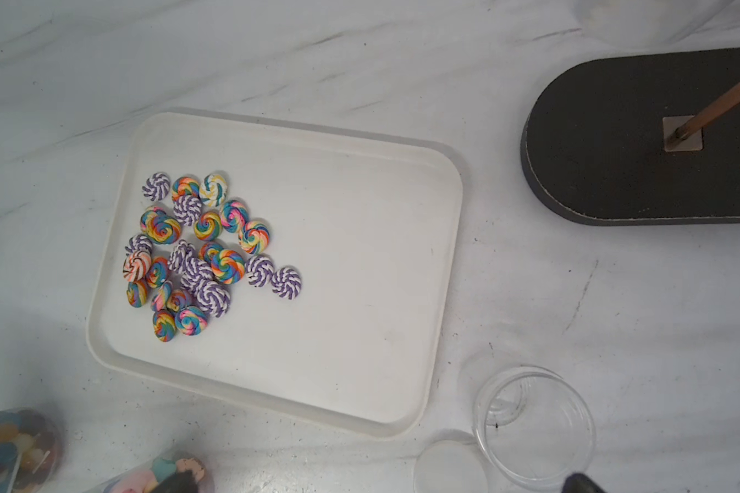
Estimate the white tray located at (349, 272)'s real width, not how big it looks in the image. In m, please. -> About 0.315 m
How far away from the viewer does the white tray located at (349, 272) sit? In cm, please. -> About 31.1 cm
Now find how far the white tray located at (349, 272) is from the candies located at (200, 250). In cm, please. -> About 13.4 cm
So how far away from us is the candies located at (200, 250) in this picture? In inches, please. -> About 12.8 in
